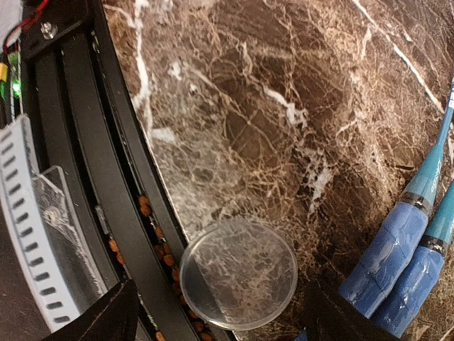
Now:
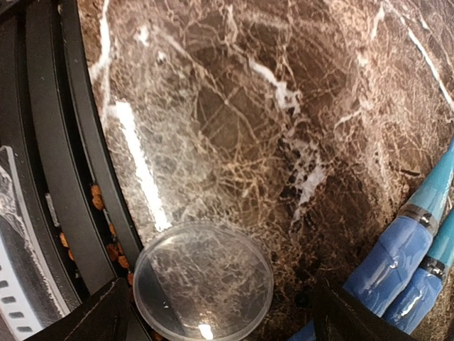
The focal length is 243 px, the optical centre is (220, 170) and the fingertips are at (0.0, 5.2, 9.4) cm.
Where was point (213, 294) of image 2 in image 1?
[248, 280]
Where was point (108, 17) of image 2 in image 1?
[143, 55]
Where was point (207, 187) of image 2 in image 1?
[238, 190]
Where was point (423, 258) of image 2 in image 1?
[422, 236]
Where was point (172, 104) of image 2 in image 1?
[206, 126]
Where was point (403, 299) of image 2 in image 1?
[411, 274]
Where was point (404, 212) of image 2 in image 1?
[401, 198]
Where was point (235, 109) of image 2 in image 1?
[256, 128]
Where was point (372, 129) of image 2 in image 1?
[367, 134]
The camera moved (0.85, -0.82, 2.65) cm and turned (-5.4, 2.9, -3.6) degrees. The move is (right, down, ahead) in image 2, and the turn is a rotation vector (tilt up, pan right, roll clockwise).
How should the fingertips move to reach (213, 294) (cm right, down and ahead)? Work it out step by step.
Match in image 1: (248, 280)
Lens distortion: large, but it has little effect on this depth
Corrected for the turn = (248, 280) rotated by (5.4, -2.9, 3.6) degrees = (229, 254)
Parallax in y = 254 - 294 = -40 px
Pixels from centre = 254 - 170 = 84 px
Depth = (focal length * move down - pixels from centre * move ahead) / parallax = (243 * (-0.82) - 84 * 2.65) / (-40) = (-199.26 - 222.6) / (-40) = -421.86 / (-40) = 10.5 cm
Right of the camera ~ -0.3 cm
Down from the camera ~ 5.8 cm
Offset = (right, down, depth) - fingertips = (-0.3, 5.8, 10.5) - (0.0, 5.2, 9.4) = (-0.3, 0.6, 1.1) cm
Between the fingers? maybe
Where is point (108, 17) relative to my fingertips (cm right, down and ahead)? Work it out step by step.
Match in image 1: (143, 55)
Lens distortion: too large to triangulate
Depth by eye ~ 10.4 cm
Right of the camera ~ -6.1 cm
Down from the camera ~ -8.3 cm
Offset = (right, down, depth) - fingertips = (-6.1, -8.3, 10.4) - (0.0, 5.2, 9.4) = (-6.1, -13.5, 1.0) cm
Between the fingers? no
